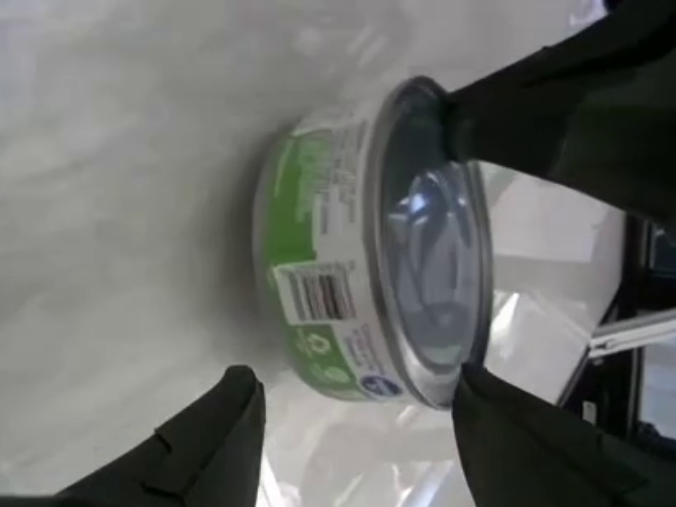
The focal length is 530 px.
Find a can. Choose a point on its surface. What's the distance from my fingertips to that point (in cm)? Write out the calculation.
Where the fingertips would meet: at (357, 393), depth ≈ 11.0 cm
Can: at (371, 246), depth ≈ 11.5 cm
Ahead = object depth - fingertip depth = 11.5 - 11.0 = 0.5 cm
Right of the fingertips ≈ 0.4 cm
Down from the fingertips ≈ -3.1 cm
Straight-line distance = sqrt(ahead^2 + right^2 + down^2) = sqrt(0.5^2 + 0.4^2 + (-3.1)^2) = 3.2 cm
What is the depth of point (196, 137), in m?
0.123
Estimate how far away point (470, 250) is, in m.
0.159
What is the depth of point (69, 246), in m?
0.104
